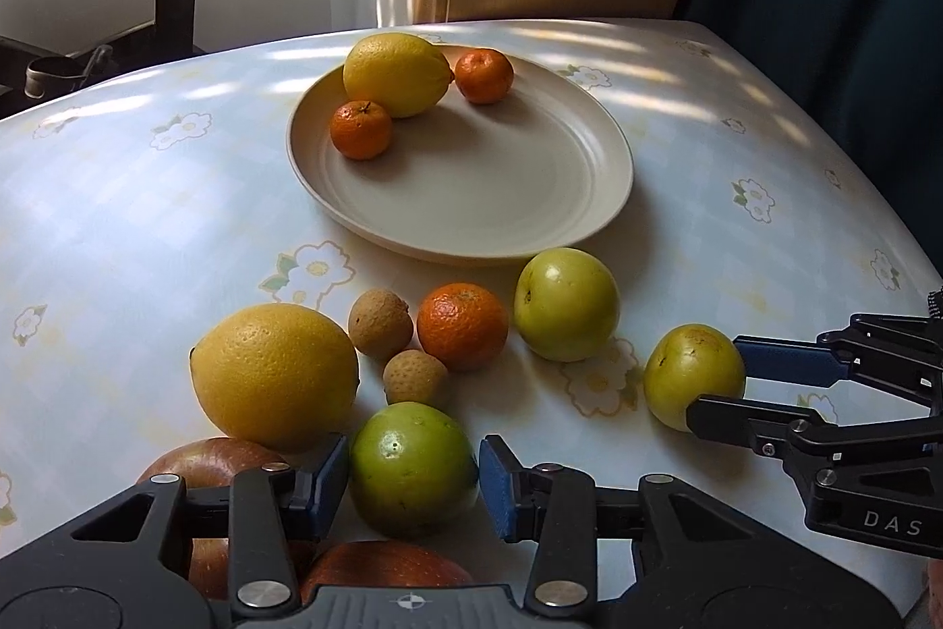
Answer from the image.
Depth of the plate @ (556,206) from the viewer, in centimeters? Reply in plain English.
From the lens, the plate @ (556,206) is about 26.7 centimeters away.

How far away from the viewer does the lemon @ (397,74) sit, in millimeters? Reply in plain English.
The lemon @ (397,74) is at a depth of 262 millimeters.

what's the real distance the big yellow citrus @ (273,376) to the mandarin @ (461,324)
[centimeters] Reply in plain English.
Straight-line distance, the big yellow citrus @ (273,376) to the mandarin @ (461,324): 7.7 centimeters.

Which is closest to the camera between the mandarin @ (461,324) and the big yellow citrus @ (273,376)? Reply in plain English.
Checking the mandarin @ (461,324) against the big yellow citrus @ (273,376), the one with less depth is the big yellow citrus.

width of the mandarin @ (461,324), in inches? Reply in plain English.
The real width of the mandarin @ (461,324) is roughly 1.5 inches.

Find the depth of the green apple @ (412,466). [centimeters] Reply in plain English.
The z-distance from the camera to the green apple @ (412,466) is 14.0 centimeters.

